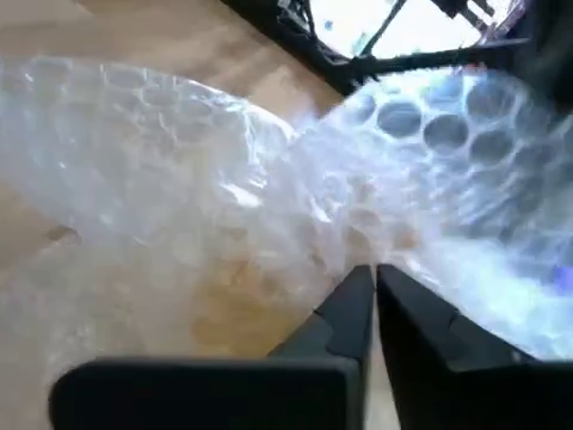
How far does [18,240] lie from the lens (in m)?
0.181

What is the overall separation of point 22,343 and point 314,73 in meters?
0.475

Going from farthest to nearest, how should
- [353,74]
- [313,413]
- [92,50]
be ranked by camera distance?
[353,74] > [92,50] > [313,413]

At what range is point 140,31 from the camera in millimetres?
359

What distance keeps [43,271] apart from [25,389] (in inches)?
1.93

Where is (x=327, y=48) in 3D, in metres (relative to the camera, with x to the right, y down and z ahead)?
(0.058, -0.231, 0.534)

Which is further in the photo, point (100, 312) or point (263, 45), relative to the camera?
point (263, 45)

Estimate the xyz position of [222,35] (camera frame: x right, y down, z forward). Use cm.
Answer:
(-7.1, -20.5, 45.2)

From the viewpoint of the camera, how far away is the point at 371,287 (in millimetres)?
87

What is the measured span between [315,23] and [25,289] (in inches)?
19.36

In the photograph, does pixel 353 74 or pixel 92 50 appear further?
pixel 353 74

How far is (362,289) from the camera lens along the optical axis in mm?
85

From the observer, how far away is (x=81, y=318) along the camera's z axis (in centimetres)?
16.9

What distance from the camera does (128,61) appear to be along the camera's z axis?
317 millimetres

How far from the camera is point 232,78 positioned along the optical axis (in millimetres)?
395

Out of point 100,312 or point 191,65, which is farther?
point 191,65

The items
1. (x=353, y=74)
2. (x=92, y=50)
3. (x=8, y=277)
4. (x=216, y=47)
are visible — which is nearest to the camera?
(x=8, y=277)

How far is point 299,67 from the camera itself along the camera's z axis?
517mm

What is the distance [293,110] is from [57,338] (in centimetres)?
32.2

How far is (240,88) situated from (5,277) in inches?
10.84

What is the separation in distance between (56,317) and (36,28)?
0.731 feet

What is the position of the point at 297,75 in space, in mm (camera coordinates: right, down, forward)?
(16, -178, 498)

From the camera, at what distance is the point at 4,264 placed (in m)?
0.172
